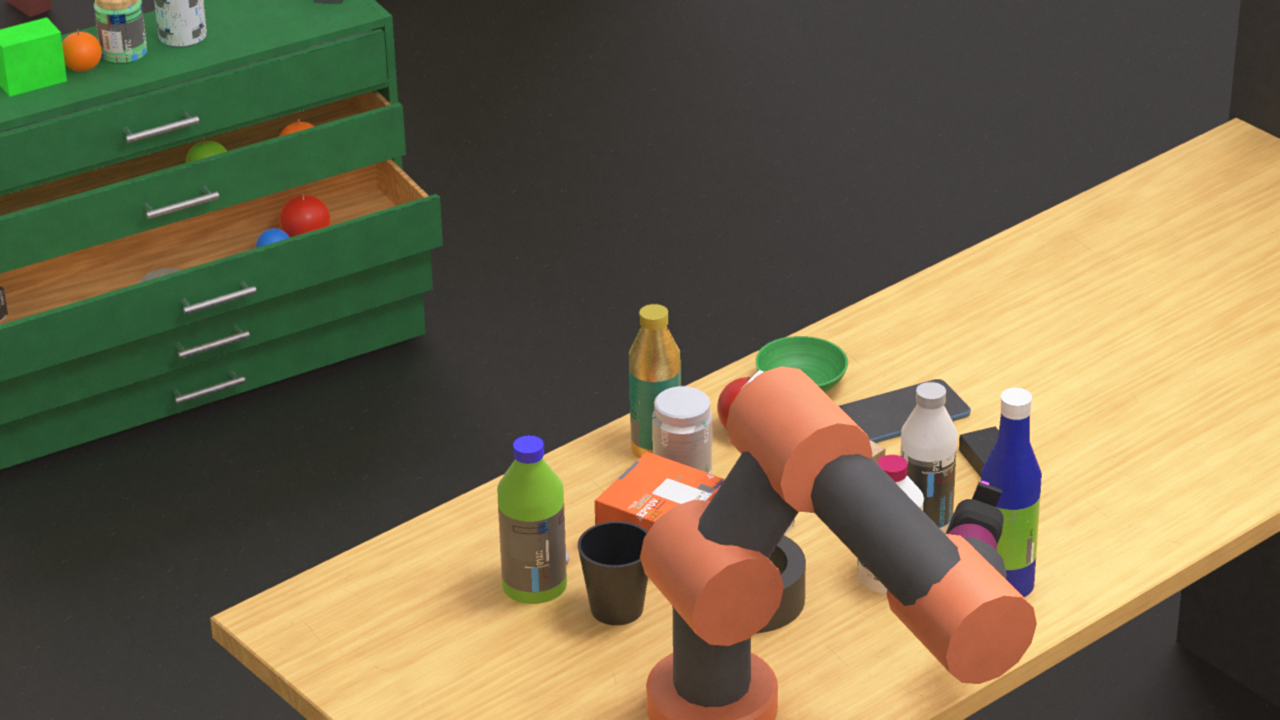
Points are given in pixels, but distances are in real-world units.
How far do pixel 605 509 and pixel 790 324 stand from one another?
6.507ft

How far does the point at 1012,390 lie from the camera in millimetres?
3108

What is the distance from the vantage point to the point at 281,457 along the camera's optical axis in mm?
4913

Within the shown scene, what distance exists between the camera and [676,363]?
335.8 cm

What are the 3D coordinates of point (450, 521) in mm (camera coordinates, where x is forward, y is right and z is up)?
(3330, -200, -170)

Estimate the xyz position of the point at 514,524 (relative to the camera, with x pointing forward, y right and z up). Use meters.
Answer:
(3.160, -0.126, -0.165)

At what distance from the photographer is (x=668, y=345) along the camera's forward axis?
10.983 ft

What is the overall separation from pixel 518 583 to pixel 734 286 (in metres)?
2.149

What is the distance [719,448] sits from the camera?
3.432 m

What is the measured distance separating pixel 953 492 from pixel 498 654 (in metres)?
0.508

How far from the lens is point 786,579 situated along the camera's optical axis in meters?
3.160

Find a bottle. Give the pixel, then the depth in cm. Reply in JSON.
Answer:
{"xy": [532, 526], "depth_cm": 315.7}

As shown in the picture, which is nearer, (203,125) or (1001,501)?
(1001,501)

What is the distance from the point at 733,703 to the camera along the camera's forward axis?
9.917 feet

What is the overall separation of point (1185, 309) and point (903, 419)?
1.343 feet

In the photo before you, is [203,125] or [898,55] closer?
[203,125]

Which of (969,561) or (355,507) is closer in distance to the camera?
(969,561)

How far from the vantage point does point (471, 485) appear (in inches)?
190.69
